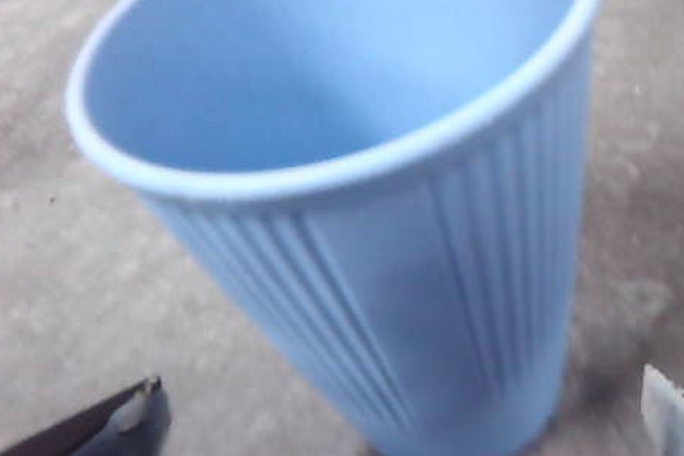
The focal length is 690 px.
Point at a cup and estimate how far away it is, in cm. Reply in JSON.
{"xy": [337, 95], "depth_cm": 16.0}
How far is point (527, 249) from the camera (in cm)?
10.7
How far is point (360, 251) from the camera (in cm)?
9.3
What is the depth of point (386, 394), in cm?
13.0
